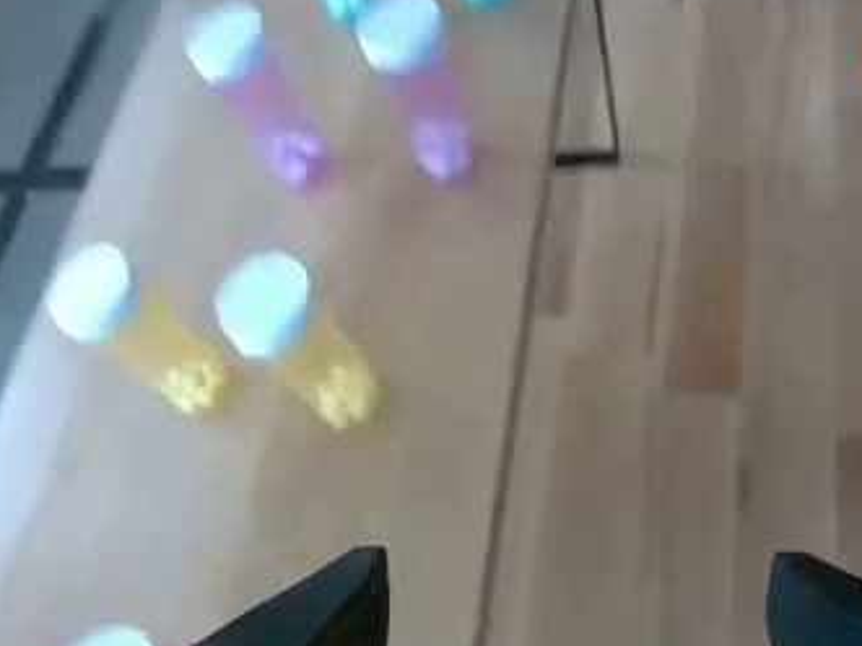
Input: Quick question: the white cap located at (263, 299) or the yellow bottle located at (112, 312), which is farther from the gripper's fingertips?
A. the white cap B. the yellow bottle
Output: B
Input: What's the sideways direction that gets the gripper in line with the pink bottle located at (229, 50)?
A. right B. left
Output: B
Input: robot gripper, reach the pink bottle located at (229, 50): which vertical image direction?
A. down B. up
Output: B
